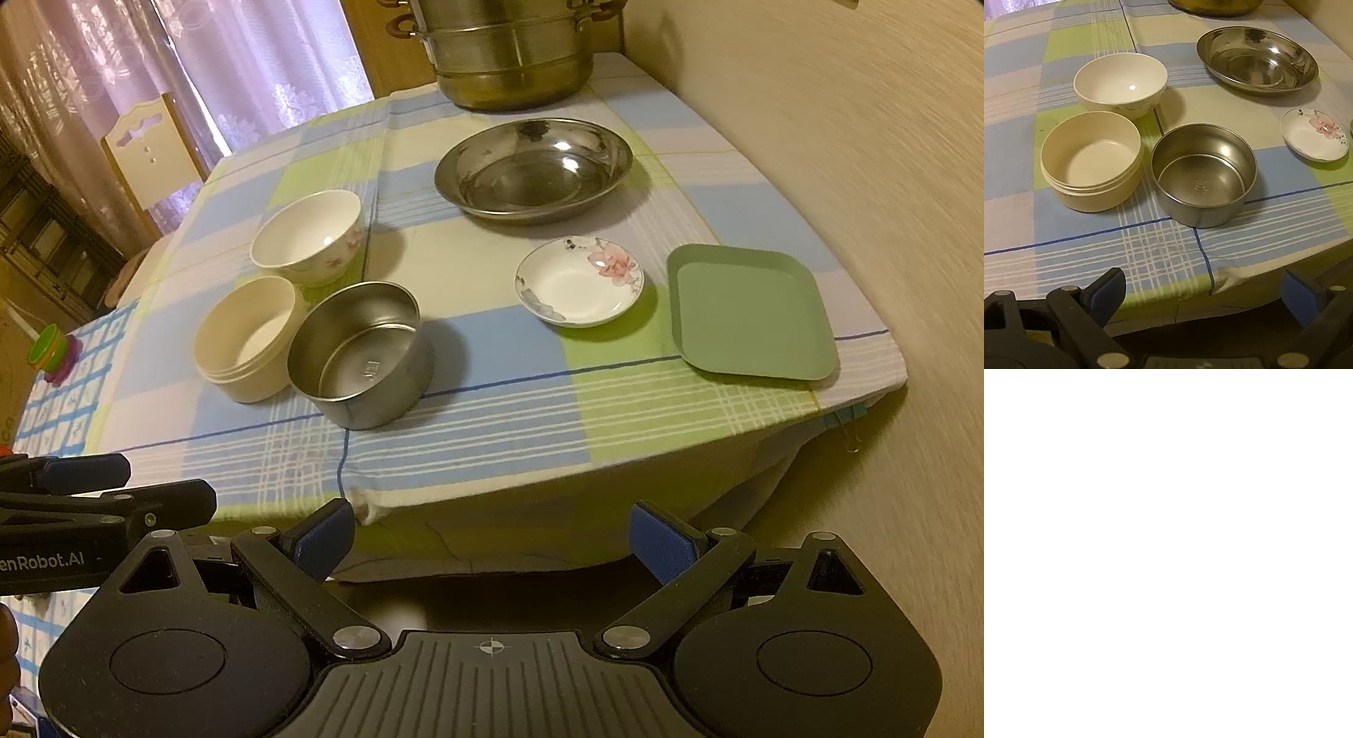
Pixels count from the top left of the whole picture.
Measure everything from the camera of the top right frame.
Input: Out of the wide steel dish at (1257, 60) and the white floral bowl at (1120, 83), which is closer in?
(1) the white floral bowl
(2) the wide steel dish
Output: (1) the white floral bowl
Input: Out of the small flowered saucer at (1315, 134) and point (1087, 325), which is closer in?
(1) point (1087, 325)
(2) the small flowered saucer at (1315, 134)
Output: (1) point (1087, 325)
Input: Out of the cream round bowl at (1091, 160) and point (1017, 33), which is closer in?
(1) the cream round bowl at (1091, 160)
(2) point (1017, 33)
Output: (1) the cream round bowl at (1091, 160)
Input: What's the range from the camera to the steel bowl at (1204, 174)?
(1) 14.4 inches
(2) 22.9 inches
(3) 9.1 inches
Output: (1) 14.4 inches
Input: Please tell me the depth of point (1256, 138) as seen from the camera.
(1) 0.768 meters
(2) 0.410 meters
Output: (2) 0.410 meters
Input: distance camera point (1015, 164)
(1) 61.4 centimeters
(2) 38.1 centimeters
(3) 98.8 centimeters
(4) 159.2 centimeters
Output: (2) 38.1 centimeters
